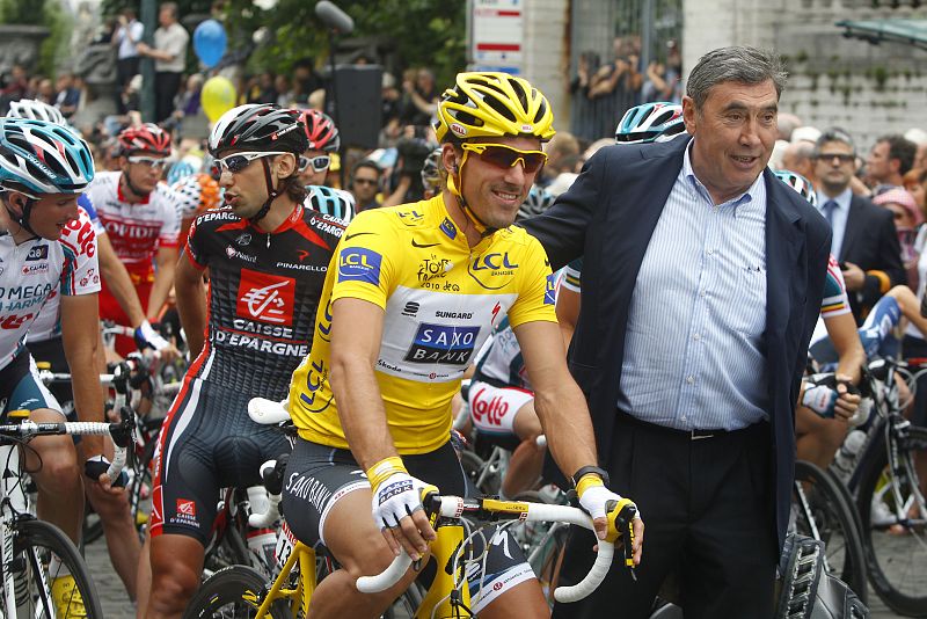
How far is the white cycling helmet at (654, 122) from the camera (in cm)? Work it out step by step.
Endpoints: (614, 132), (685, 126)
Actual size ≈ 30.7 cm
Size in pixels = √((685 − 614)² + (132 − 126)²) = 71 px
Focal length ≈ 3030 px
Depth = focal length × actual size / size in pixels = 3030 × 30.7 / 71 = 1310.2 cm
